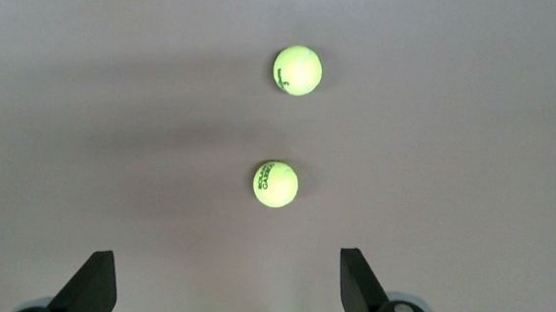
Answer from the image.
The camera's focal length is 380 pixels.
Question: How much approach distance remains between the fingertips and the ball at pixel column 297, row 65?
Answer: The forward distance from the fingertips along the gripper's axis to the ball at pixel column 297, row 65 is 35.6 centimetres.

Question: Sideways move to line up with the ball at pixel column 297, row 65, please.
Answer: Compared with the fingertips, the ball at pixel column 297, row 65 sits off to the side by 7.3 centimetres to the right.

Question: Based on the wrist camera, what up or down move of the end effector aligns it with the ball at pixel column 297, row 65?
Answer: Seen from the wrist camera, the ball at pixel column 297, row 65 sits off the gripper axis vertically, at 8.7 centimetres up.

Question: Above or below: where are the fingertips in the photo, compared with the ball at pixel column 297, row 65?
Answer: The fingertips appear below the ball at pixel column 297, row 65 in the photo.

